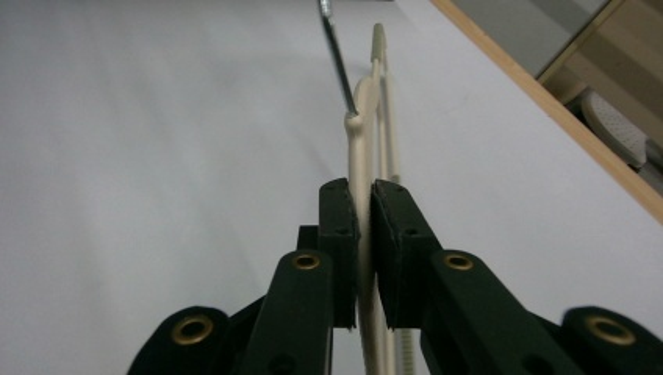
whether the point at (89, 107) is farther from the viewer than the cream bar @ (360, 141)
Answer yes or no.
Yes
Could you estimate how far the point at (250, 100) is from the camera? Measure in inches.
Approximately 9.9 inches
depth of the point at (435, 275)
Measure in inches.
Approximately 2.6 inches
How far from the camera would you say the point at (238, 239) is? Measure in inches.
Approximately 7.4 inches
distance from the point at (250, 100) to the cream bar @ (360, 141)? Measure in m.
Approximately 0.177 metres
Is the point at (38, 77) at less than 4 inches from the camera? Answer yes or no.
No
